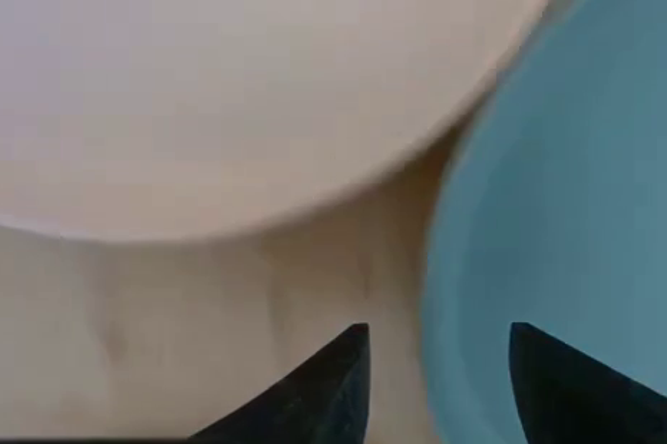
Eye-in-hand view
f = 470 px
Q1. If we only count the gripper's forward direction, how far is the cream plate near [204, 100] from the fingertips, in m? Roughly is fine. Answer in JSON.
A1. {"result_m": 0.01}

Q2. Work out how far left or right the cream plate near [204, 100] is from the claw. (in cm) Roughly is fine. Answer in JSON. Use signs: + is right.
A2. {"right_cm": -5}

